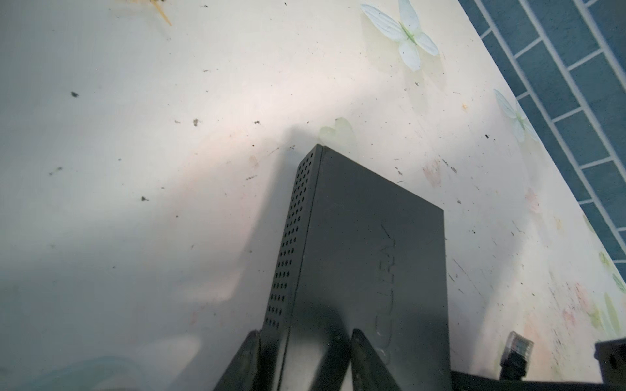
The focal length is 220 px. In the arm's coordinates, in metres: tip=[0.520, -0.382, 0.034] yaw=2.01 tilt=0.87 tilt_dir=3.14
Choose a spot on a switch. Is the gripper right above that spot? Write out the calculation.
Switch: at (372, 253)
Going straight down, the gripper lands at: (302, 340)
Error right in the picture: about 0.036 m
Error up in the picture: about 0.035 m
Picture right, in the arm's axes = (cos(yaw), sin(yaw)) = (cos(2.01), sin(2.01)) = (-0.425, 0.905)
Picture up, in the arm's axes = (-sin(yaw), cos(yaw)) = (-0.905, -0.425)
Move = error right * picture right + error up * picture up = 0.036 * (-0.425, 0.905) + 0.035 * (-0.905, -0.425) = (-0.047, 0.018) m
Target = tip + move = (0.520, -0.382) + (-0.047, 0.018) = (0.473, -0.364) m
Length of the move = sqrt((-0.047)^2 + 0.018^2) = 0.050 m
Lined up (within 0.02 m)? 0.050 >= 0.02, so no
